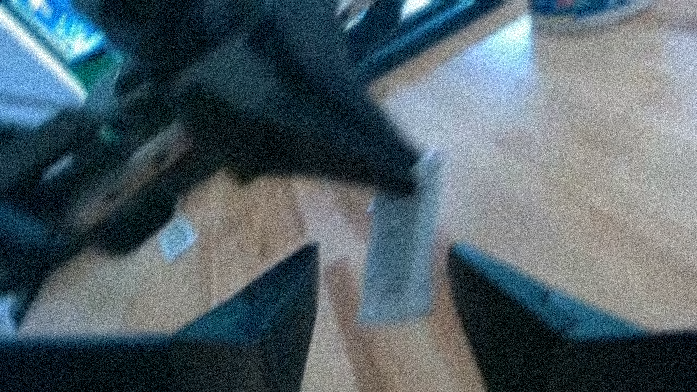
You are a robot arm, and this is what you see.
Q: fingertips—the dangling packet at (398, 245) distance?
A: 5 millimeters
